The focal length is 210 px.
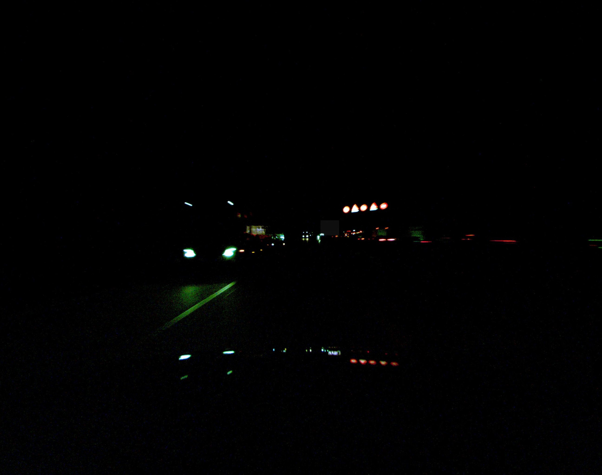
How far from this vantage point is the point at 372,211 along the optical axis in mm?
43128

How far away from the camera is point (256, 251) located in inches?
516

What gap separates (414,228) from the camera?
2933 centimetres

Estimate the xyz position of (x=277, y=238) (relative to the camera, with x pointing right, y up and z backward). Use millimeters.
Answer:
(-2561, 122, -21635)

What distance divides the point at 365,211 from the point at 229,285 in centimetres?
3983

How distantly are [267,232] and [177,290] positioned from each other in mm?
9993

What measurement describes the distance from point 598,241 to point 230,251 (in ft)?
38.6

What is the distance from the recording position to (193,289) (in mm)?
7159

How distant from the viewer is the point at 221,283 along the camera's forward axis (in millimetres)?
8109

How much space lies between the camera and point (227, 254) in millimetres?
9483

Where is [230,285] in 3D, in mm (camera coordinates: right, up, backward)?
(-2517, -1626, -7465)

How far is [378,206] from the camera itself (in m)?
42.6

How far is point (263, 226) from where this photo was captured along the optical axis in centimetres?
1525

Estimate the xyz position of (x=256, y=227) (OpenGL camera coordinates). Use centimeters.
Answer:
(-284, 78, -1326)

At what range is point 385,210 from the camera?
4310cm

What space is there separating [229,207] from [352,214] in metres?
36.8
